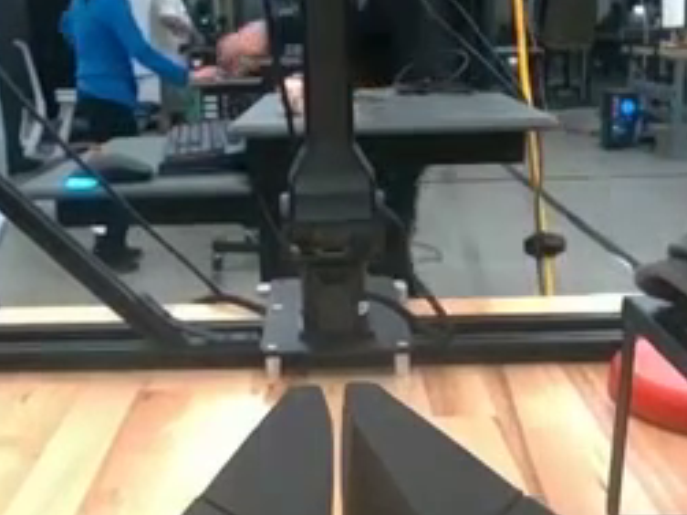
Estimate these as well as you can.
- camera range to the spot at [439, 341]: 77.0 cm
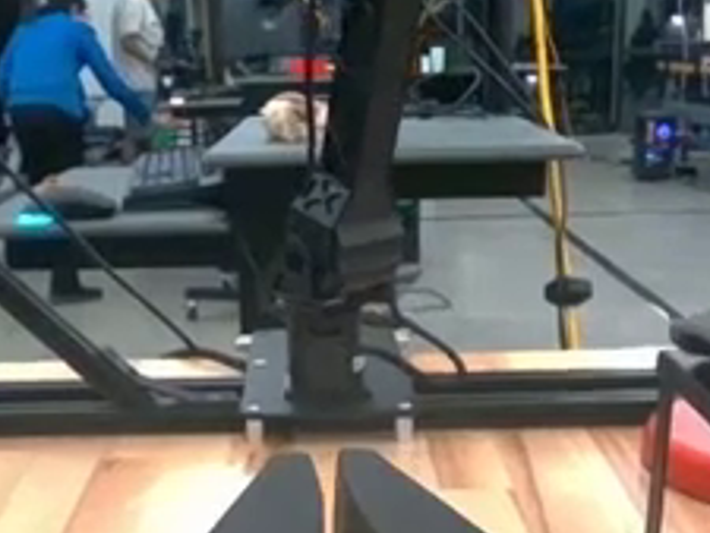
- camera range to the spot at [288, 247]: 73.9 cm
